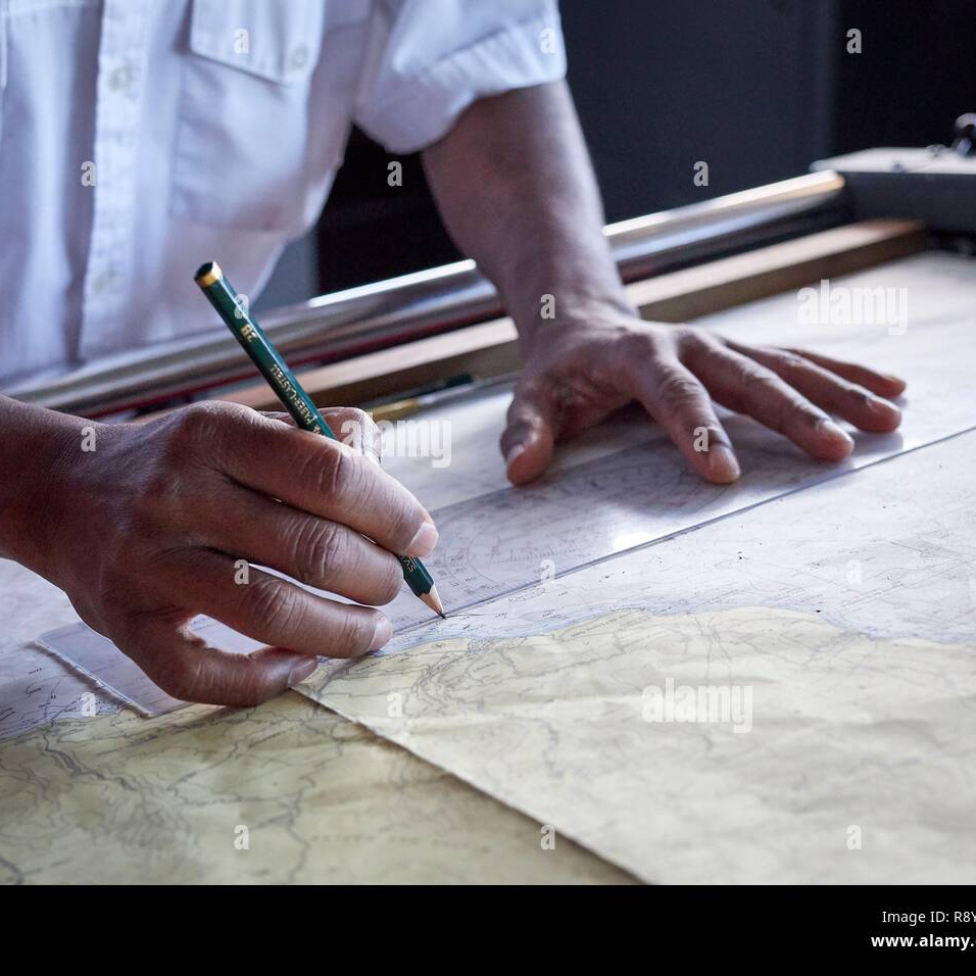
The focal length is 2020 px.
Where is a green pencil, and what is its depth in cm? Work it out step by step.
Position in the image: (291, 394)
Opposite edges: (201, 267), (445, 615)
Size in the image = √((445 - 201)² + (615 - 267)²) = 425 px
True size ≈ 14.5 cm
Distance from the camera = focal length × true size / size in the image = 2020 × 14.5 / 425 = 68.9 cm
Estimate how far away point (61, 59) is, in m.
0.98
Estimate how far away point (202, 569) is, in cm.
67.5
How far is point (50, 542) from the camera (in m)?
0.70
